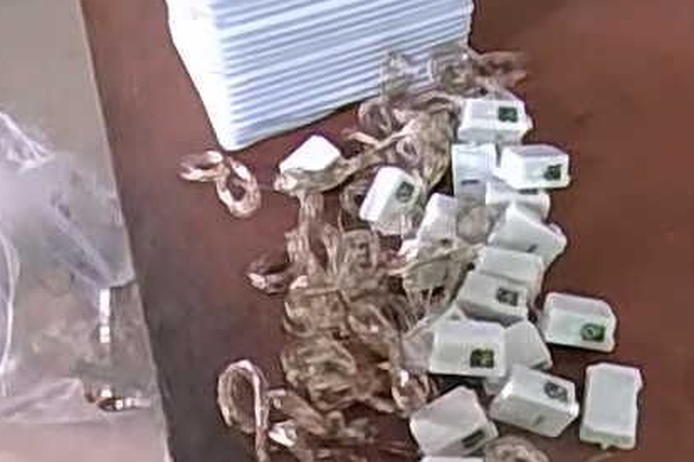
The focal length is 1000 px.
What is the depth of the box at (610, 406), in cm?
35.4
